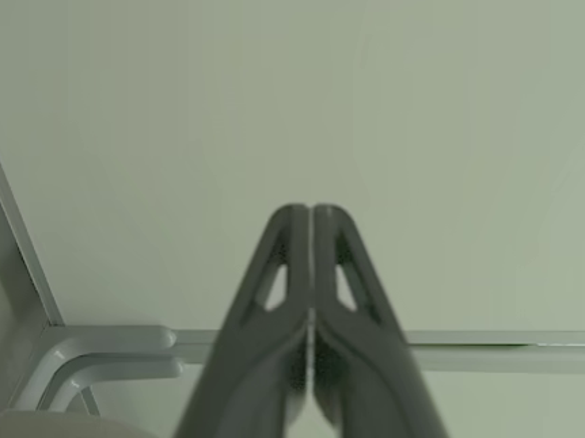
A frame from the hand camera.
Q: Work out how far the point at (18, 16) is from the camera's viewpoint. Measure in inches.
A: About 25.5 inches.
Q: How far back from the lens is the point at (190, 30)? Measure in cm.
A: About 64.3 centimetres.
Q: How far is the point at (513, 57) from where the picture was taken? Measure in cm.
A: About 61.9 centimetres.
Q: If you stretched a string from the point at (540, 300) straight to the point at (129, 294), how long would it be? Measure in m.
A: About 0.514 metres.
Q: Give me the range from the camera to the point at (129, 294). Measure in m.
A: About 0.867 metres.
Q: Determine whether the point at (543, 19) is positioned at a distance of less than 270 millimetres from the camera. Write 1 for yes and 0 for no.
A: 0
